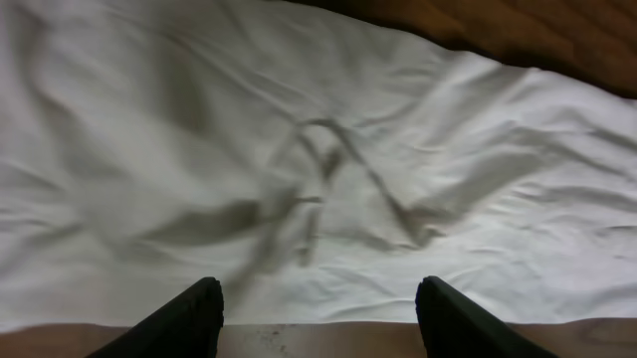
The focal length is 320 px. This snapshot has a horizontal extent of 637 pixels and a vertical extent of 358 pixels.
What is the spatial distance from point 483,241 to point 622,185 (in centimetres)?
12.9

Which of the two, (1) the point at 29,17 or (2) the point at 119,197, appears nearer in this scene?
(1) the point at 29,17

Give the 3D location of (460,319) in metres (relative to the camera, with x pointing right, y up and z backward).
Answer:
(0.030, -0.030, -0.069)

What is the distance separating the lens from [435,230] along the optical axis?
22.6cm

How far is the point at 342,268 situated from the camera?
0.22 meters

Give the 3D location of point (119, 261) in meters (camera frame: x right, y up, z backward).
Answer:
(-0.113, -0.046, -0.181)

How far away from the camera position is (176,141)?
0.547 feet

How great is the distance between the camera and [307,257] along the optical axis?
0.21 m

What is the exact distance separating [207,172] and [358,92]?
94mm

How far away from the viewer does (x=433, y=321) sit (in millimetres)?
84

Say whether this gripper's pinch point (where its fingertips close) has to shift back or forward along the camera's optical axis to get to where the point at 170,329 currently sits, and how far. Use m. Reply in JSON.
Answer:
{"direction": "back", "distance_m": 0.031}

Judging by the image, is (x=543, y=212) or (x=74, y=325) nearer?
(x=74, y=325)

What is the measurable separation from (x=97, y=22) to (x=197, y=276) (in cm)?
14.2

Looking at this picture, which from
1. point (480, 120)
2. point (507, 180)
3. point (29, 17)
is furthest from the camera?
point (507, 180)

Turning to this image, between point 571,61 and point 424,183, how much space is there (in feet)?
0.41

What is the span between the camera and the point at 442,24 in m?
0.18

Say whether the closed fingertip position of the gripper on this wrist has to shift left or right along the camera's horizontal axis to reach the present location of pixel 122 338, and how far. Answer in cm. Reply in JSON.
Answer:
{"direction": "left", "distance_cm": 3.5}

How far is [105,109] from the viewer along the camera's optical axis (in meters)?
0.15

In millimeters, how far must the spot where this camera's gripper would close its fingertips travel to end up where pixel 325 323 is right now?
156

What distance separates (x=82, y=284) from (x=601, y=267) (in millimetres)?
400

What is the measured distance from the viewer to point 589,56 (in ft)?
0.68

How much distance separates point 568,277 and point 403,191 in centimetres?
19.1

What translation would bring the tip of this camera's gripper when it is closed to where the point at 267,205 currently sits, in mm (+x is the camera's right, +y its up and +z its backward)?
(-30, 19, -96)

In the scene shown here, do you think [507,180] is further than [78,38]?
Yes

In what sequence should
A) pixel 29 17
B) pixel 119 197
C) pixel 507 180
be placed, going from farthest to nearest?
pixel 507 180 → pixel 119 197 → pixel 29 17

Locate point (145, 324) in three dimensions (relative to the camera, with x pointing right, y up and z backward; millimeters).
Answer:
(-35, -29, -64)

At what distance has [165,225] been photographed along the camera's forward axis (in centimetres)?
18.0
